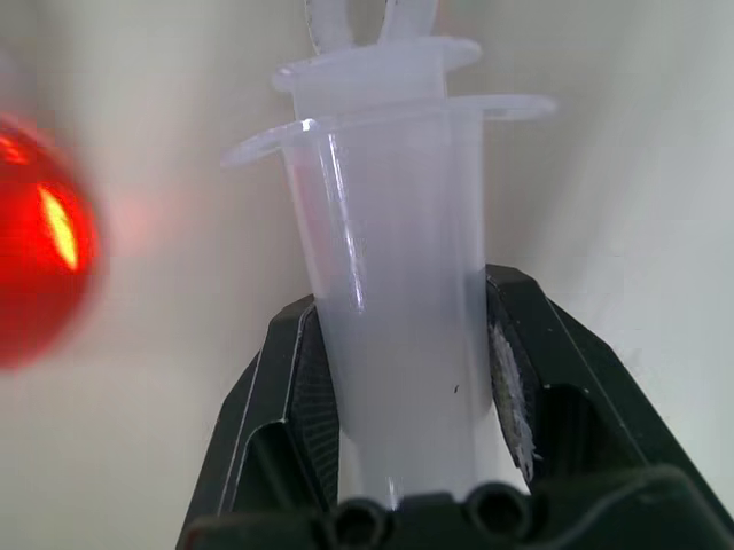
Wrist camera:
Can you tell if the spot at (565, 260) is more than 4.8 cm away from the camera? Yes
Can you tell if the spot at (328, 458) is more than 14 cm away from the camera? No
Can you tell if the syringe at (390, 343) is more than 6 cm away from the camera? Yes
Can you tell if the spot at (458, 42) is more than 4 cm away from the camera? Yes
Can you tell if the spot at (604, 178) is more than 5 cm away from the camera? Yes
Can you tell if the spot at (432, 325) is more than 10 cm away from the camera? No
